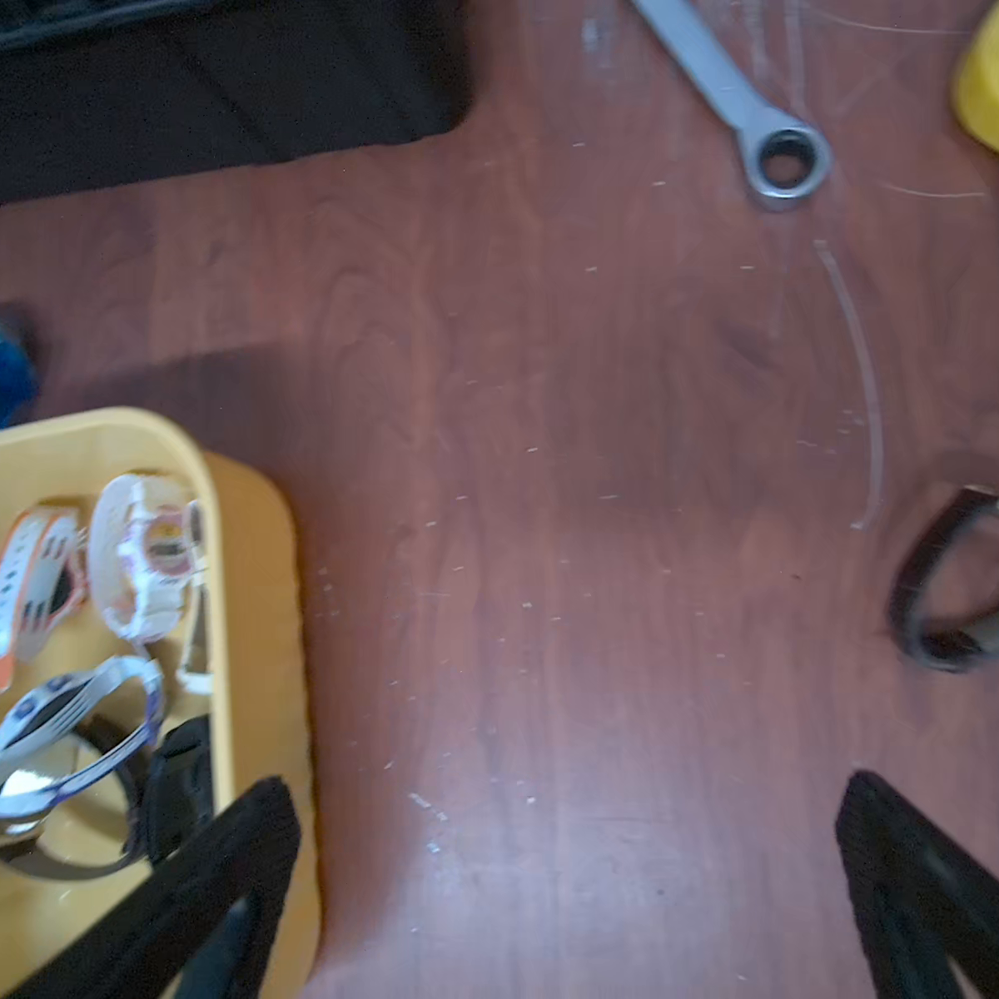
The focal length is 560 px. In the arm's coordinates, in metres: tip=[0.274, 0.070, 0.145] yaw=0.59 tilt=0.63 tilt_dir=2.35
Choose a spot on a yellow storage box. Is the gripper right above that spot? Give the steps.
Yellow storage box: at (260, 606)
Where the gripper would land: (624, 677)
Offset right in the picture ≈ -0.139 m
Offset up in the picture ≈ 0.028 m
Picture right, in the arm's axes = (cos(yaw), sin(yaw)) = (cos(0.59), sin(0.59)) = (0.831, 0.556)
Picture up, in the arm's axes = (-sin(yaw), cos(yaw)) = (-0.556, 0.831)
Move = offset right × picture right + offset up × picture up = -0.139 × (0.831, 0.556) + 0.028 × (-0.556, 0.831) = (-0.131, -0.054) m
Goal = tip + move = (0.274, 0.070) + (-0.131, -0.054) = (0.143, 0.016) m
Length of the move = √((-0.131)² + (-0.054)²) = 0.142 m
Lined up (within 0.02 m)? 0.142 ≥ 0.02, so no
